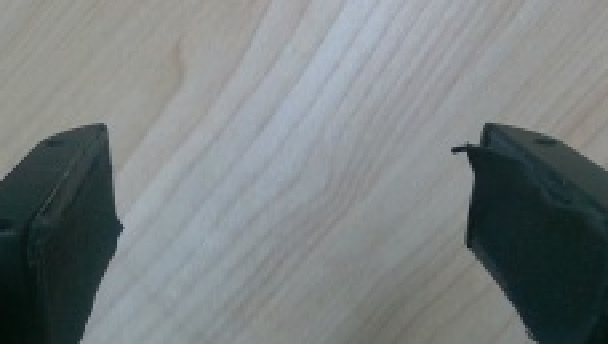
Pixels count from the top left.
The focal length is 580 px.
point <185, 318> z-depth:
16.5 cm
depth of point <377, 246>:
16.1 cm
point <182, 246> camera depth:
17.2 cm
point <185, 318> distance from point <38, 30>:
12.8 cm
